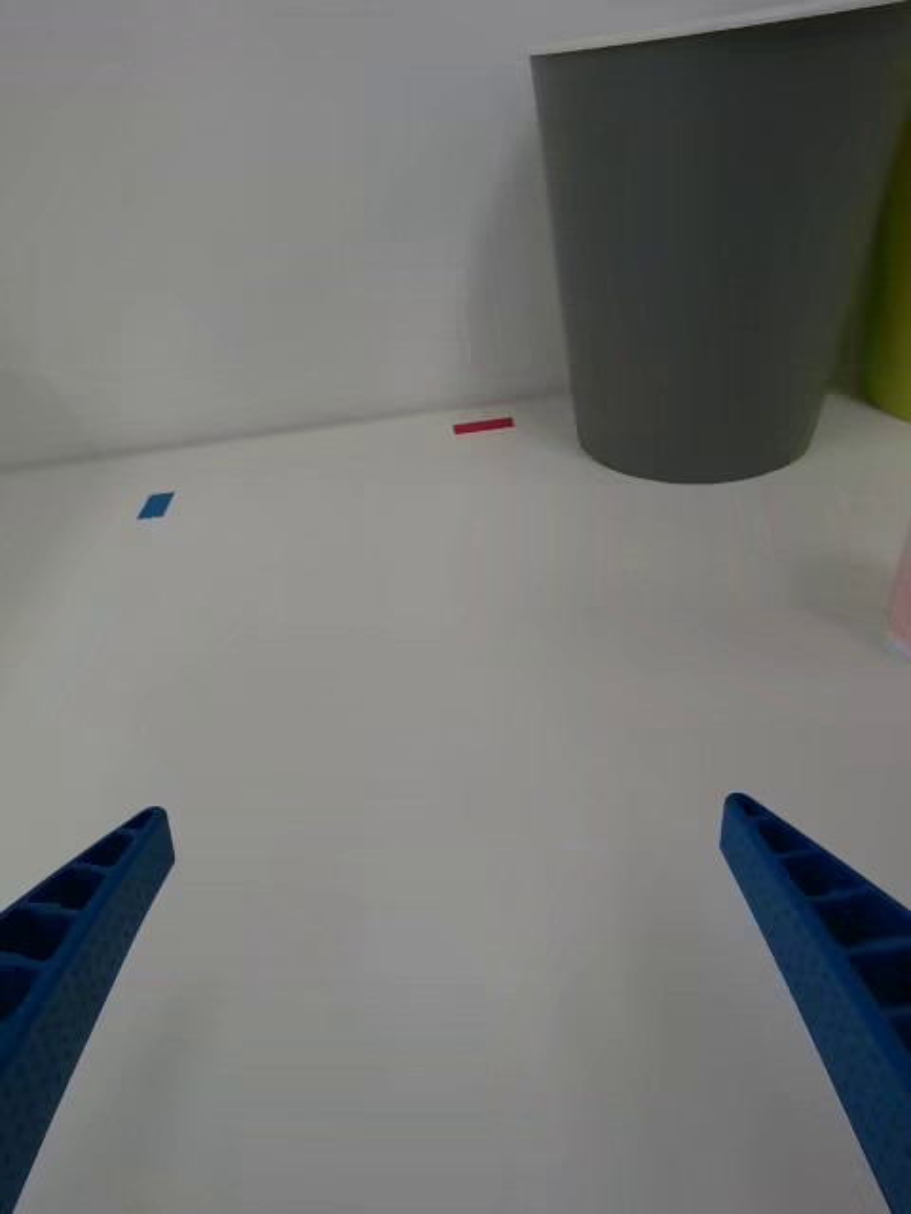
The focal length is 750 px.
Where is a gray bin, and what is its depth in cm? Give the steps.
Pixel: (710, 245)
Endpoints: (720, 30), (773, 470)
Apparent size = sqrt((773 - 720)**2 + (470 - 30)**2) = 443 px
Physical size ~ 23.3 cm
Depth = focal length * physical size / apparent size = 750 * 23.3 / 443 = 39.4 cm
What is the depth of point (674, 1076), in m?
0.192
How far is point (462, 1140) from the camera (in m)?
0.186
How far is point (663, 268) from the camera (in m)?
0.387
